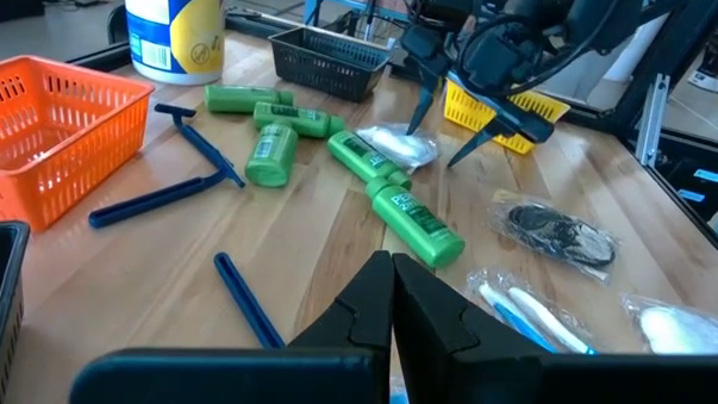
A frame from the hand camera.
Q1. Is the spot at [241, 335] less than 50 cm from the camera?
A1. Yes

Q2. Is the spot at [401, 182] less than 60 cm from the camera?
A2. Yes

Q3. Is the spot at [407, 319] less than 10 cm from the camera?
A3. Yes

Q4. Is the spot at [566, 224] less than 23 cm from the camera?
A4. No

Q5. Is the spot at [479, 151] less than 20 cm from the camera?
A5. No

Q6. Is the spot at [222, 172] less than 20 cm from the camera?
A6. No

